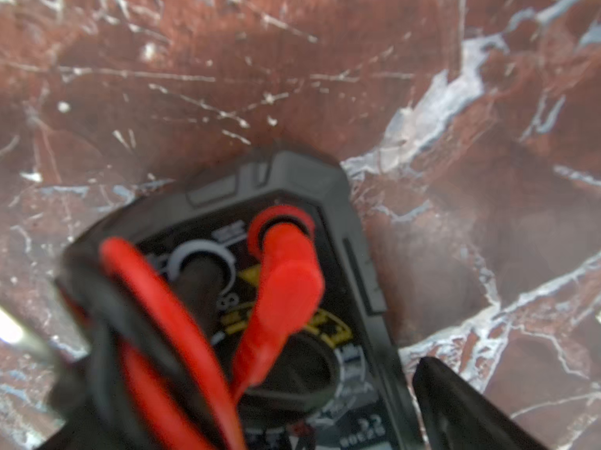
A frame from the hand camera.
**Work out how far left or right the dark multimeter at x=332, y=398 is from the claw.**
Right 0.011m.

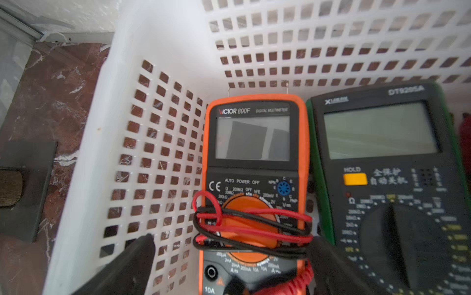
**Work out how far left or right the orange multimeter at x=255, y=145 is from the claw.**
Right 0.018m.

